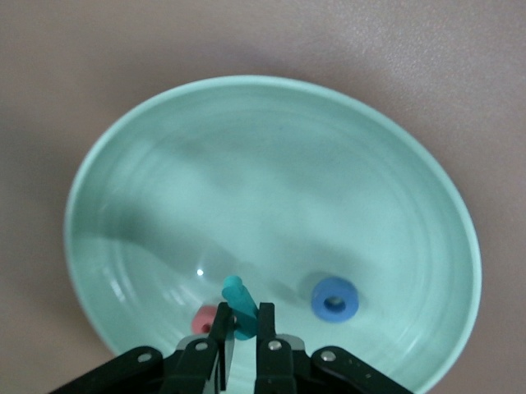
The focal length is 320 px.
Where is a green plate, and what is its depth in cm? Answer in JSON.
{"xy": [271, 148], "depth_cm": 14.7}
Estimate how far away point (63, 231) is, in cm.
19.3
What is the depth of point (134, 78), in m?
0.151
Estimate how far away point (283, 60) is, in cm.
13.8
